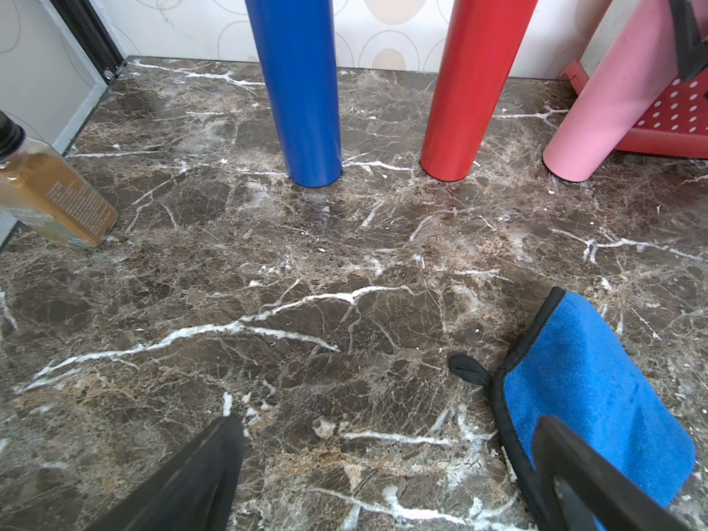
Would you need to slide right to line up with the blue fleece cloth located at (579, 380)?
Yes.
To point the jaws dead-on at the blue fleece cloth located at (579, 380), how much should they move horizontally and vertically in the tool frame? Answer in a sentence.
The sideways and vertical offset from the gripper's axis to the blue fleece cloth located at (579, 380) is 0.133 m to the right and 0.070 m down.
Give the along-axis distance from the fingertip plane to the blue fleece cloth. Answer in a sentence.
The forward offset of the blue fleece cloth from the gripper's fingertips along the tool axis is 0.086 m.
